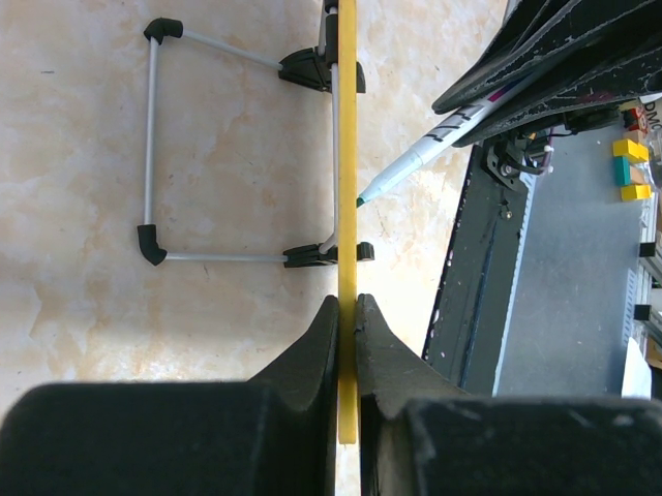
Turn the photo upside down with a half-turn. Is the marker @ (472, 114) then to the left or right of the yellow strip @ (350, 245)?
left
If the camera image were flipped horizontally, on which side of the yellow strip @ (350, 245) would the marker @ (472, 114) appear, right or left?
left
